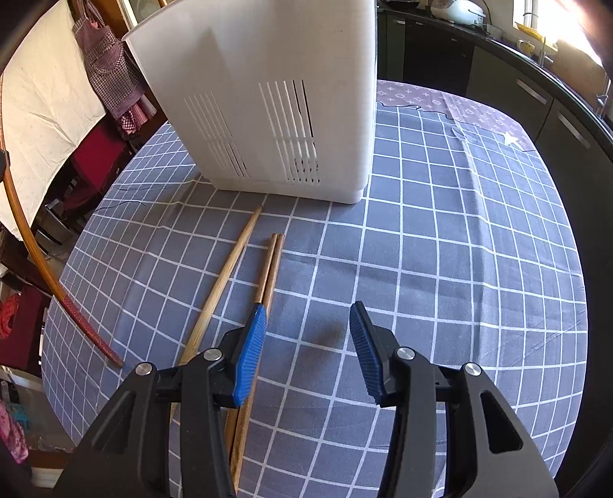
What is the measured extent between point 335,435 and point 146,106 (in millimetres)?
1413

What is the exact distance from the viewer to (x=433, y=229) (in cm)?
14.9

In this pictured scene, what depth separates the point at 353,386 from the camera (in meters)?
0.113

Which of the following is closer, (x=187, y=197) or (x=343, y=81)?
(x=343, y=81)

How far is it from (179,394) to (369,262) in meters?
0.126

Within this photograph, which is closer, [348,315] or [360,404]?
[360,404]

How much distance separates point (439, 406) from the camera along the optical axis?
9.9cm

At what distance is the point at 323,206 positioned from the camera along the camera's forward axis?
171 mm

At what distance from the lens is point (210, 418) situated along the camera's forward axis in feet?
0.159

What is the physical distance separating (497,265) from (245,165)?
0.645ft

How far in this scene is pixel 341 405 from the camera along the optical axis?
108mm

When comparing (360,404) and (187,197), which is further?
(187,197)

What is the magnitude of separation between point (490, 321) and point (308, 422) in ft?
0.422

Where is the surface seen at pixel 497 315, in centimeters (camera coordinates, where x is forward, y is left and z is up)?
(11.3, -12.7, -4.1)

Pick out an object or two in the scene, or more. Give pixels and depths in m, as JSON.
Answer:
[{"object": "pale bamboo chopstick", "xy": [218, 288], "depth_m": 0.147}]

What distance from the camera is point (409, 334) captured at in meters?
0.121

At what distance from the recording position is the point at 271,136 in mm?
126

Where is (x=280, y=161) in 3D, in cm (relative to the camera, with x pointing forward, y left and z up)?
(14.4, 1.6, 5.9)
